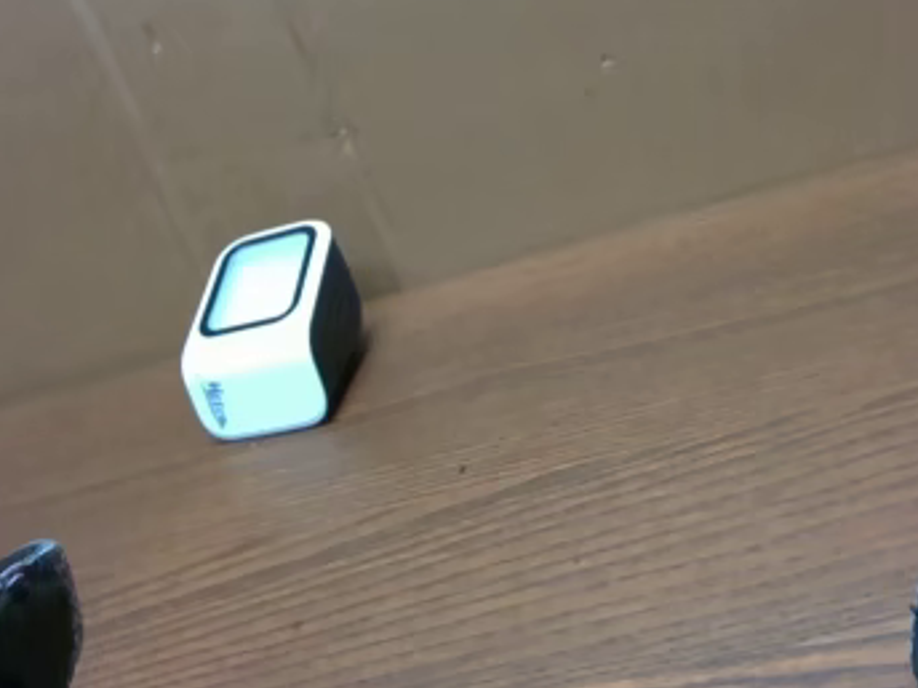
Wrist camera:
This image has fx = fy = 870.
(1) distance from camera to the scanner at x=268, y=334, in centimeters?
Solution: 51.9 centimeters
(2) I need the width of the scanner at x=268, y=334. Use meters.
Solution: 0.118 meters
